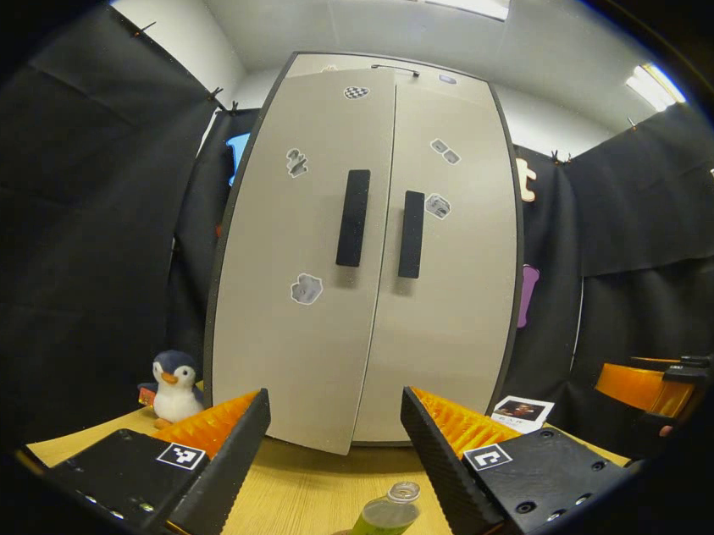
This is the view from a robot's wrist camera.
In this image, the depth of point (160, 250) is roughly 0.814m.
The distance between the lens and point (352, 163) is 0.380m.
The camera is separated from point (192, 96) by 0.849m.
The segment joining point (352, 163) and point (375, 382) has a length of 0.366m.
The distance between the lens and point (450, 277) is 0.376m.
